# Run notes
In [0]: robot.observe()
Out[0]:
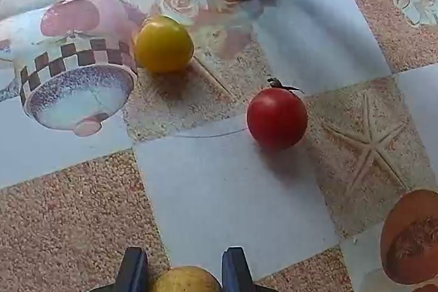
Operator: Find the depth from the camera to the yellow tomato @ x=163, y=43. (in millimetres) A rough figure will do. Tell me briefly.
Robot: 132 millimetres or so.
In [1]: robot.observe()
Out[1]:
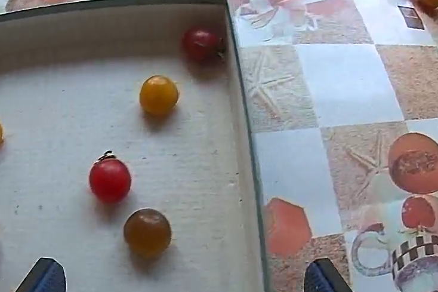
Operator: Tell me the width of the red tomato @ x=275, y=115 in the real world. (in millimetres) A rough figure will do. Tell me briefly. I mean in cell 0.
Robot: 24 millimetres or so.
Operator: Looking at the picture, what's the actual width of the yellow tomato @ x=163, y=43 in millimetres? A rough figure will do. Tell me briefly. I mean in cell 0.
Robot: Somewhere near 23 millimetres.
